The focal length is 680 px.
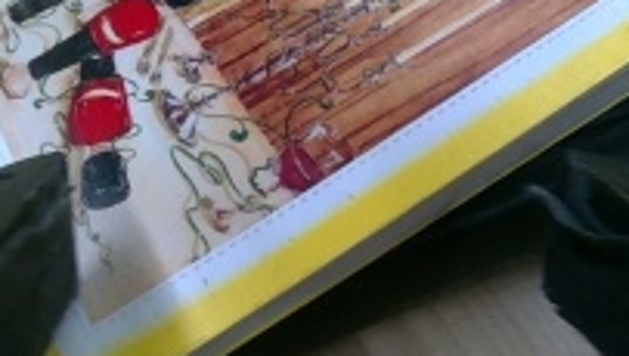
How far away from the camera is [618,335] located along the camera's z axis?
80mm

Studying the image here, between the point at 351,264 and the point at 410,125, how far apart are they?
0.026 metres

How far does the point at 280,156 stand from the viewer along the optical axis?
0.382ft

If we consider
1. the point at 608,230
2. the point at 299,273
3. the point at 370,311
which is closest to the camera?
the point at 608,230

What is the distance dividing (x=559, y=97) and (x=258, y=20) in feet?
0.182

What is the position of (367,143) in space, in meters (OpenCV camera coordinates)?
(0.009, -0.006, 0.116)

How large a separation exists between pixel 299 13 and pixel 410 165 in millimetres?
38

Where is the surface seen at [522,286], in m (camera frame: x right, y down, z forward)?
(0.046, 0.024, 0.156)

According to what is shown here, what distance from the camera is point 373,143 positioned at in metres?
0.116

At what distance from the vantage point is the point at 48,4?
0.133m

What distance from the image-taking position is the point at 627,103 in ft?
0.429

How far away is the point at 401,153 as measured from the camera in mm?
115

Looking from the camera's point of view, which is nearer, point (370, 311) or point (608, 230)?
point (608, 230)

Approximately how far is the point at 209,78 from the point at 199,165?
18 mm

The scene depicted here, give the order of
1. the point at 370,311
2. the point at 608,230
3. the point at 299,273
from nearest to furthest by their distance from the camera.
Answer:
1. the point at 608,230
2. the point at 299,273
3. the point at 370,311

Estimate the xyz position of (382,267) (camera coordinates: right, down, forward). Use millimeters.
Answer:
(12, 16, 124)

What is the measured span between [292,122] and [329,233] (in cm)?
2.2

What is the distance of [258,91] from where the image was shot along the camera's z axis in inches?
4.80

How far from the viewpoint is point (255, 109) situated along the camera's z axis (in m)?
0.120

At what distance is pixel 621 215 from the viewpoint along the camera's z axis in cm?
8.1

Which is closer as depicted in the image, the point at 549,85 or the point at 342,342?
the point at 549,85

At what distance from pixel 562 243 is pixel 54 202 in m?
0.063

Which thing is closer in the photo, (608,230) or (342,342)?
(608,230)
